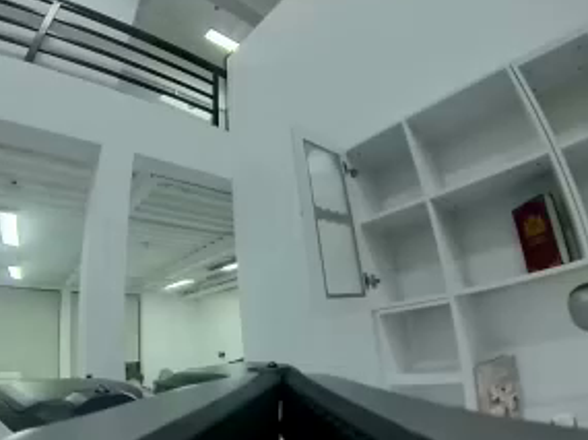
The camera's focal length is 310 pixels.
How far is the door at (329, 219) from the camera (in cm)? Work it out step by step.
Actual span ≈ 57.8 cm
Endpoints: (315, 140), (343, 299)
Span in the image = sqrt((343 - 315)^2 + (299 - 140)^2) = 161 px
Distance = focal length * actual span / span in the image = 310 * 57.8 / 161 = 111.3 cm
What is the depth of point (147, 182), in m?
2.344
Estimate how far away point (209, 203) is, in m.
3.266
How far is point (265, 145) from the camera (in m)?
2.121
